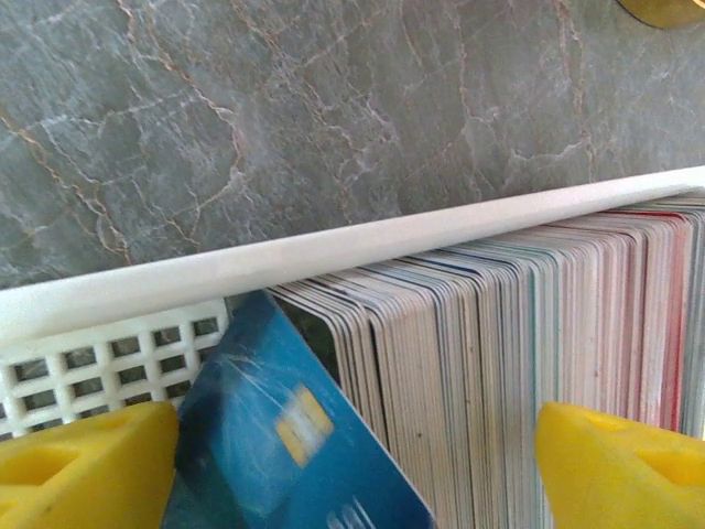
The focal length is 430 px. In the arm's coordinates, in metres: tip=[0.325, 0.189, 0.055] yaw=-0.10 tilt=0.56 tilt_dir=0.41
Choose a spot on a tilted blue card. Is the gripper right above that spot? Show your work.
Tilted blue card: at (275, 441)
Spot straight below the gripper: (358, 422)
Offset right in the image ≈ -0.021 m
Offset up in the image ≈ 0.006 m, ignoring height (the point only appears below the landing spot because of the viewpoint)
Image right, in the arm's axes = (cos(yaw), sin(yaw)) = (cos(-0.10), sin(-0.10)) = (0.995, -0.100)
Image up, in the arm's axes = (-sin(yaw), cos(yaw)) = (0.100, 0.995)
Move = offset right × image right + offset up × image up = -0.021 × (0.995, -0.100) + 0.006 × (0.100, 0.995) = (-0.020, 0.008) m
New position = tip + move = (0.325, 0.189) + (-0.020, 0.008) = (0.305, 0.197) m
Distance to move = √((-0.020)² + 0.008²) = 0.022 m
Lined up (within 0.02 m)? 0.022 ≥ 0.02, so no
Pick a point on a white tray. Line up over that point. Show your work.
White tray: at (331, 256)
Spot straight below the gripper: (358, 422)
Offset right in the image ≈ -0.007 m
Offset up in the image ≈ 0.038 m
Image right, in the arm's axes = (cos(yaw), sin(yaw)) = (cos(-0.10), sin(-0.10)) = (0.995, -0.100)
Image up, in the arm's axes = (-sin(yaw), cos(yaw)) = (0.100, 0.995)
Move = offset right × image right + offset up × image up = -0.007 × (0.995, -0.100) + 0.038 × (0.100, 0.995) = (-0.003, 0.039) m
New position = tip + move = (0.325, 0.189) + (-0.003, 0.039) = (0.322, 0.228) m
Distance to move = √((-0.003)² + 0.039²) = 0.039 m
Lined up before the move (within 0.02 m)? 0.039 ≥ 0.02, so no
